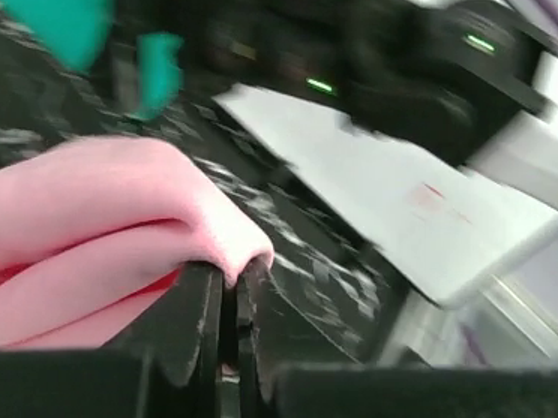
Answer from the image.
Point (552, 340) lies at roughly 88.2 centimetres from the camera.
Out of point (323, 217) and point (380, 69), the one further from the camera is point (323, 217).
The depth of point (524, 297) is 87.7 centimetres.
The depth of point (180, 50) is 36.5 centimetres.
